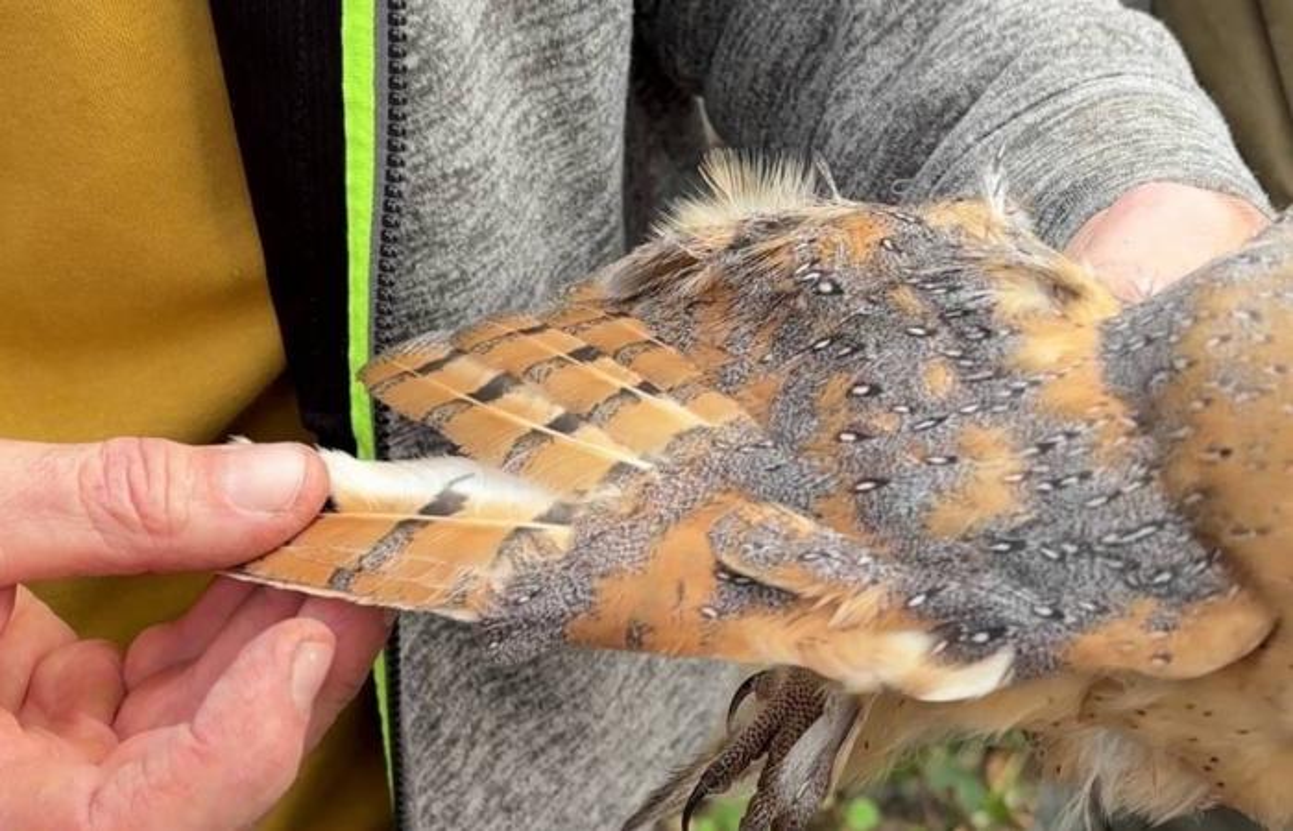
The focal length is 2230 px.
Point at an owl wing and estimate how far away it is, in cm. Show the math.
Position in the image: (628, 519)
Edges: (333, 460), (1183, 645)
Apparent span = √((1183 − 333)² + (645 − 460)²) = 870 px
Real span ≈ 18.5 cm
Distance = focal length × real span / apparent span = 2230 × 18.5 / 870 = 47.4 cm
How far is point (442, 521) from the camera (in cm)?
48.0
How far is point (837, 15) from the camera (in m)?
0.644
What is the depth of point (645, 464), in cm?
48.0
